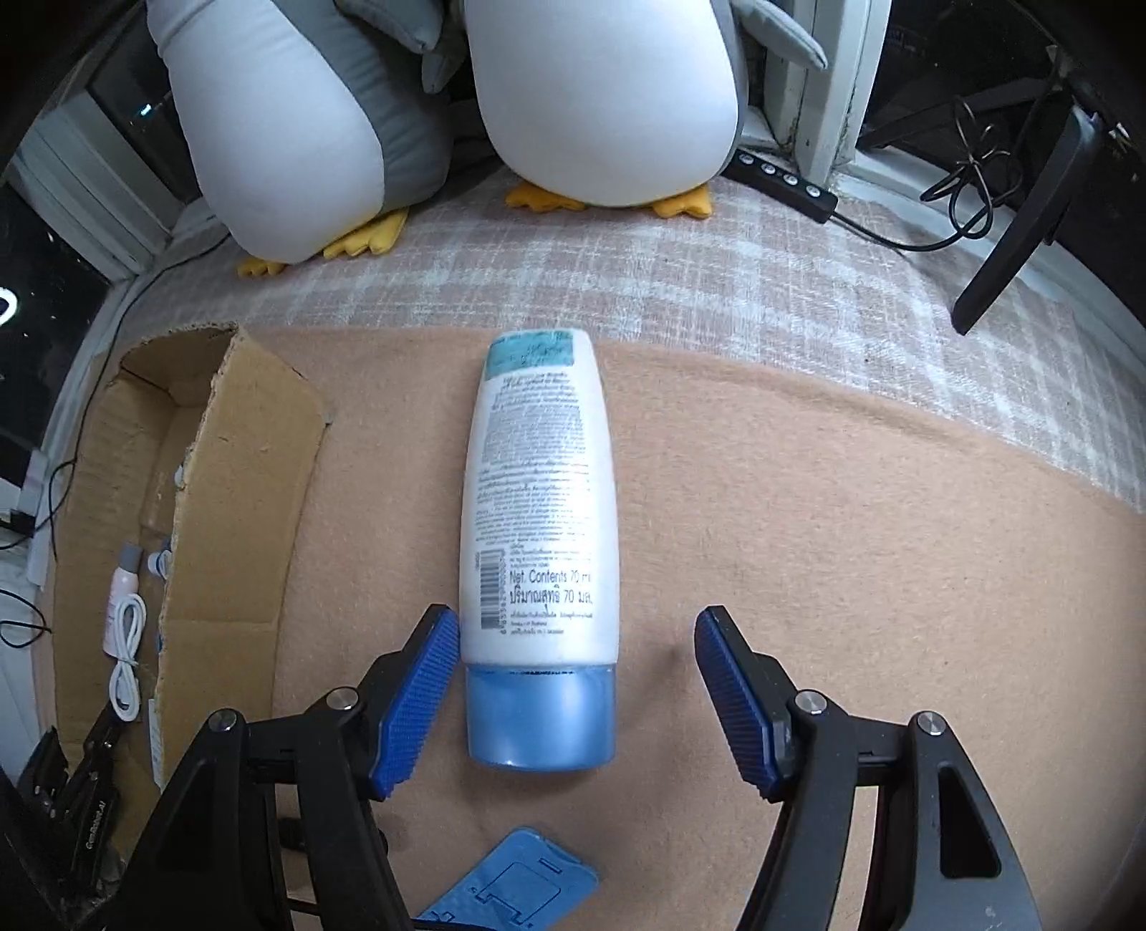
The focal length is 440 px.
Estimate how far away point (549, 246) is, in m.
0.187
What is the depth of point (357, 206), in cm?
18.0
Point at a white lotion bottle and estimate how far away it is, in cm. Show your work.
Location: (538, 576)
Edges: (460, 550), (617, 550)
Apparent size = 617 - 460 = 157 px
Real size: about 4.4 cm
Distance = focal length * real size / apparent size = 440 * 4.4 / 157 = 12.3 cm
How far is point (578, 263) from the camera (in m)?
0.181
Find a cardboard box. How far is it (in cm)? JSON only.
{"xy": [220, 389], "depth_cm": 10.7}
